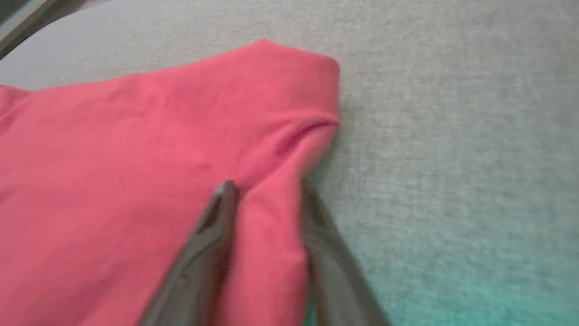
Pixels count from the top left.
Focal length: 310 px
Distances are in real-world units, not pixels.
The vector from the point at (x=398, y=293) to the point at (x=506, y=27) has a length of 4.2 inches.
Between the point at (x=398, y=293) and the point at (x=226, y=89), the one more in the foreground is the point at (x=398, y=293).
Of the point at (x=475, y=69) and the point at (x=244, y=42), the lower depth value goes to the point at (x=475, y=69).
The point at (x=506, y=27) is at a depth of 4.8 inches.
Measured from the camera, the point at (x=148, y=230) is 3.8 inches away.
Along the camera's viewing axis, the point at (x=14, y=39) is 60.1 inches out.
